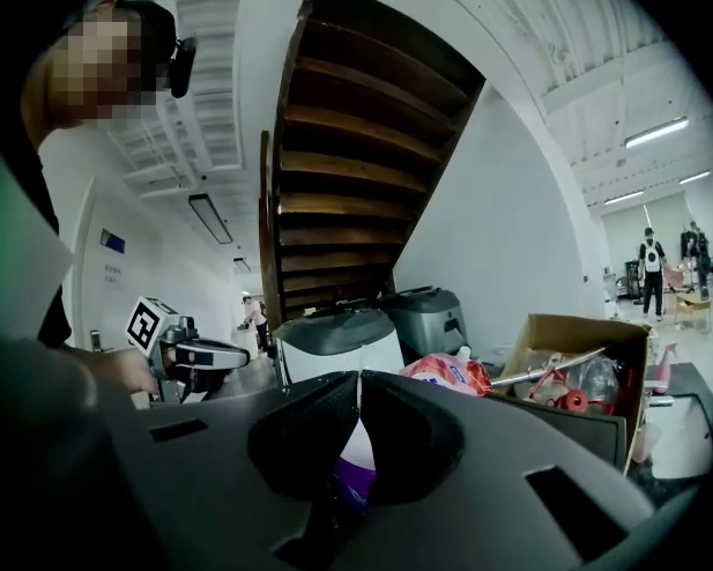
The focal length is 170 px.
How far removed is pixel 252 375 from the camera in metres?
2.780

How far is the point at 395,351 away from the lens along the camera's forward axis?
77.3 cm

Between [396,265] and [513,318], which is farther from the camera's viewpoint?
[396,265]

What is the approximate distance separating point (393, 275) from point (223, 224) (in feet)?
7.316

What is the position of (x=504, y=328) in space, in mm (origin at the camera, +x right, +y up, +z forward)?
(1048, -308, 993)

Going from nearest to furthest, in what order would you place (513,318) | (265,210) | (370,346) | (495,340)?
(370,346) < (513,318) < (495,340) < (265,210)

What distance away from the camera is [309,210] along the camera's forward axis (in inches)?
44.33

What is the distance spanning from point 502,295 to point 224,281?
4.826m

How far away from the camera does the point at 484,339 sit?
1127mm

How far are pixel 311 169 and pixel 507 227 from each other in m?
1.302

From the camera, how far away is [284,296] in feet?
5.744

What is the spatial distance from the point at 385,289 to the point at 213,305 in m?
3.163

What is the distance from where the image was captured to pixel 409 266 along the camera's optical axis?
1.745m

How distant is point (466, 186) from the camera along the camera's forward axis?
3.520ft

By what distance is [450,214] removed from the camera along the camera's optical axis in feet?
4.087

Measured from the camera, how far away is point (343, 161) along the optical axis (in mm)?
1009

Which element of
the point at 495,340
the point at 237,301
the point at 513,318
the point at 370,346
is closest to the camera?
the point at 370,346

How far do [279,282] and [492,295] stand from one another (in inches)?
69.82

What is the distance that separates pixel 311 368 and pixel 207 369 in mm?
445

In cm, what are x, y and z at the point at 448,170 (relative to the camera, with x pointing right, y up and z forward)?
(73.8, 92.6, 115.0)

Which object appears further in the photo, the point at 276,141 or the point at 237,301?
the point at 237,301

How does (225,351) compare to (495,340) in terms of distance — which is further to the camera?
(495,340)

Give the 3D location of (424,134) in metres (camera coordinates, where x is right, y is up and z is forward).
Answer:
(0.501, 1.123, 1.003)
